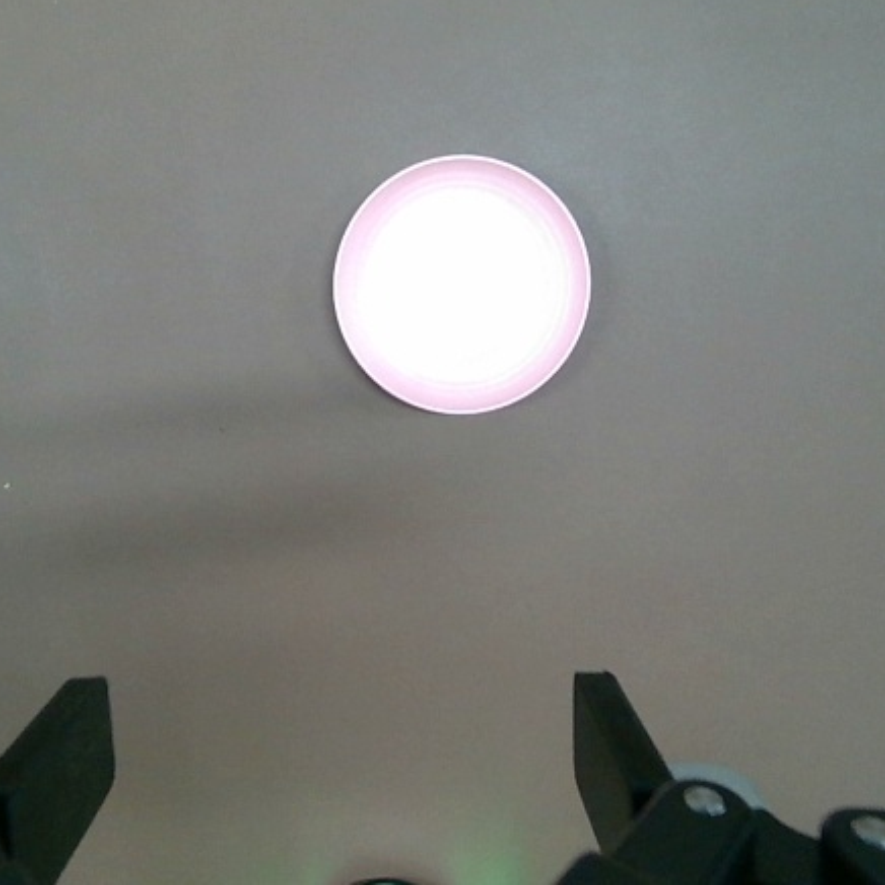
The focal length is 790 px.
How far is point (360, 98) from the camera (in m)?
0.602
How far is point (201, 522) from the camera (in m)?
0.662
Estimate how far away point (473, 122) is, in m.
0.604
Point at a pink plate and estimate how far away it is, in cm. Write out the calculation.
Position in the image: (461, 285)
Edge pixels: (461, 157), (461, 415)
Apparent size = 415 - 157 = 258 px
Physical size: about 19.9 cm
Distance = focal length * physical size / apparent size = 790 * 19.9 / 258 = 60.9 cm
